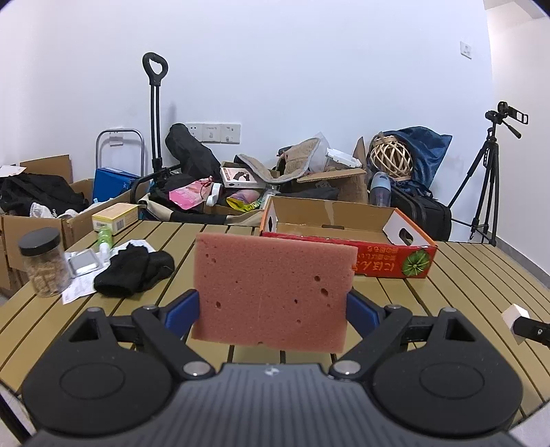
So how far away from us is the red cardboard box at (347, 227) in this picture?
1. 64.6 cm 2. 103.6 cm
1
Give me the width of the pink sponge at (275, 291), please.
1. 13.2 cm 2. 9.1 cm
2
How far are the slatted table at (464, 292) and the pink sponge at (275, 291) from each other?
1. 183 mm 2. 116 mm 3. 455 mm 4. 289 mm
3
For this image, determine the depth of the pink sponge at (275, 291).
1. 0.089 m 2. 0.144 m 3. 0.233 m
2
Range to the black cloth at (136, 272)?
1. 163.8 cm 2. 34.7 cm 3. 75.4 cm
2
